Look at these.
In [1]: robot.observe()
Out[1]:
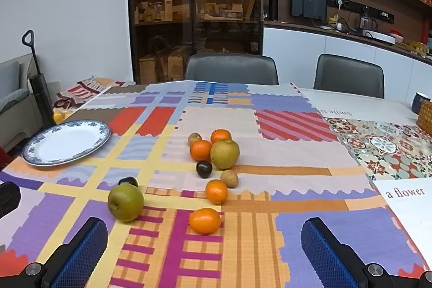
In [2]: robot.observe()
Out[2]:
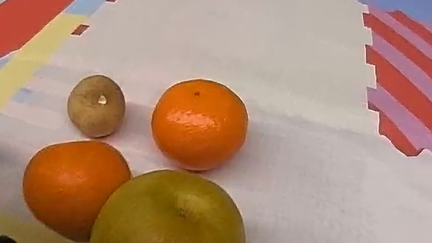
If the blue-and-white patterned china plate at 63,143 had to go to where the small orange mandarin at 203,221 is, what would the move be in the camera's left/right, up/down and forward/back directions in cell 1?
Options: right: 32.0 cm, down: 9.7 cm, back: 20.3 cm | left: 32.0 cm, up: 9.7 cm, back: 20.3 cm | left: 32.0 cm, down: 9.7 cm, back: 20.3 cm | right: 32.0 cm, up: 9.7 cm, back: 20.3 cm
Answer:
right: 32.0 cm, down: 9.7 cm, back: 20.3 cm
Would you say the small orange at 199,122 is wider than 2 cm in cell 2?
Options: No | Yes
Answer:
Yes
